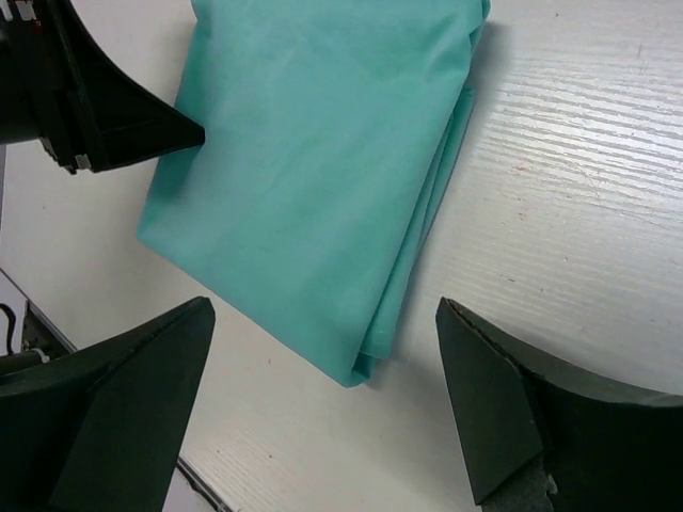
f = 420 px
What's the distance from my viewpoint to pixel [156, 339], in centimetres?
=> Close to 10.5cm.
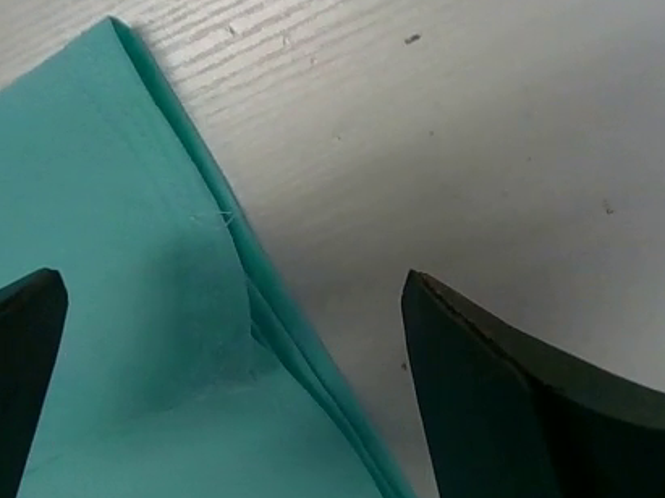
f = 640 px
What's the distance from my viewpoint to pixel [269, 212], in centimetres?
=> Close to 19.0cm.
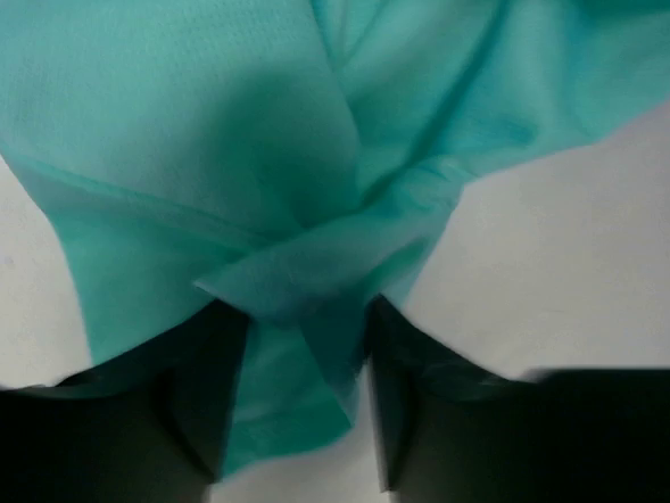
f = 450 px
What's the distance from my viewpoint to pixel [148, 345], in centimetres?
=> Close to 9.4cm.
